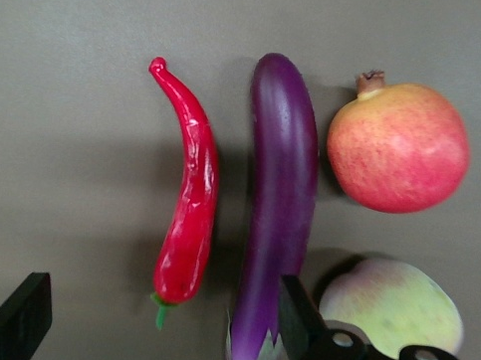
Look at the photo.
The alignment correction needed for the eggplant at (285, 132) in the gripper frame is 67 mm to the right and 58 mm up.
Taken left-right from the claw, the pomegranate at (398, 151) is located 121 mm to the right.
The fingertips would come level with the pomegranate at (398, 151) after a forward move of 45 mm.
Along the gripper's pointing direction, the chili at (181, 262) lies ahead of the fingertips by 78 mm.
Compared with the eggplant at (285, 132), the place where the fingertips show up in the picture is lower.
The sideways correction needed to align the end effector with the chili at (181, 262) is 5 mm to the right.
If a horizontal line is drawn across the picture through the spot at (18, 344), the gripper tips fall above it.
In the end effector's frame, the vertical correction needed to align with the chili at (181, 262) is 24 mm down.
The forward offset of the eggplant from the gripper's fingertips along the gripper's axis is 74 mm.
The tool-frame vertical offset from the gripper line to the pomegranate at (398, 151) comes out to 51 mm up.
